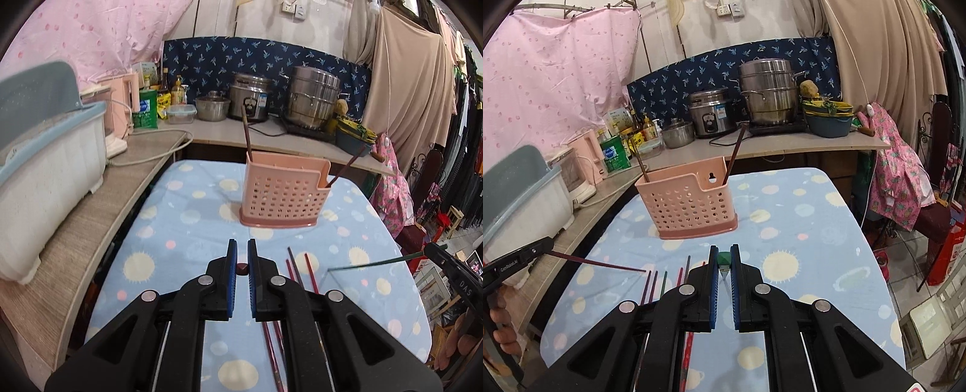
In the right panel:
Q: From the camera's point of view, which is nearer: point (700, 226) or point (604, 155)?
1. point (604, 155)
2. point (700, 226)
A: 2
Q: Which is the more faraway one, point (601, 278) or point (611, 236)?
1. point (601, 278)
2. point (611, 236)
A: 2
Q: Find the depth of point (604, 177).
1. 79.4 centimeters
2. 24.0 centimeters
3. 13.2 centimeters
4. 43.6 centimeters
A: 1
